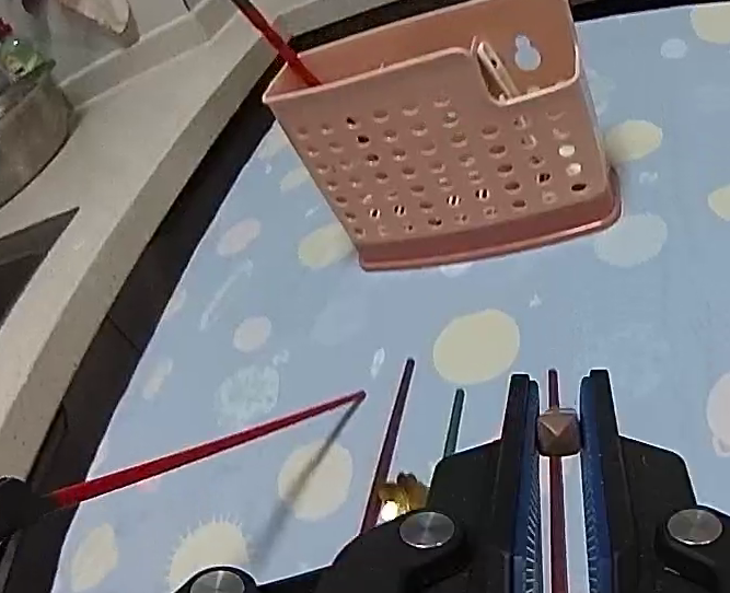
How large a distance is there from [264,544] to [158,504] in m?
0.098

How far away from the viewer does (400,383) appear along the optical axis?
0.395m

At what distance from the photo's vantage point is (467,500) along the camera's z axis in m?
0.088

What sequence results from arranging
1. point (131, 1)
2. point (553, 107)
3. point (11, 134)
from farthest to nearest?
point (131, 1)
point (11, 134)
point (553, 107)

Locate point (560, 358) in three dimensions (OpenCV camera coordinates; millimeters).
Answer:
(103, 34, 350)

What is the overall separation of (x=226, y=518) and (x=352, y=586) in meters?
0.342

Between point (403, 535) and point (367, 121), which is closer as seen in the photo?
point (403, 535)

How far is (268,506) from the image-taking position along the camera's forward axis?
378 mm

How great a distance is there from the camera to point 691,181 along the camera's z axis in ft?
1.276

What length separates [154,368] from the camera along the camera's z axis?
0.520 metres

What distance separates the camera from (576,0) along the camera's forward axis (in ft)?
2.534

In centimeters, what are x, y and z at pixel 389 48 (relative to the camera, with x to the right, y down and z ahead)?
(1.0, -15.5, 41.0)

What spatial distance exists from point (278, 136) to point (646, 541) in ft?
2.213

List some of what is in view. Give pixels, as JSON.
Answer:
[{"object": "dark brown chopstick", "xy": [555, 433]}]

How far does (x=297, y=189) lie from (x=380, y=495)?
0.339 meters

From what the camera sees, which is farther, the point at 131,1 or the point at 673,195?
the point at 131,1

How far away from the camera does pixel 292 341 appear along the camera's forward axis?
1.520 ft

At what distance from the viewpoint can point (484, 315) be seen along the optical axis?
39.8 cm
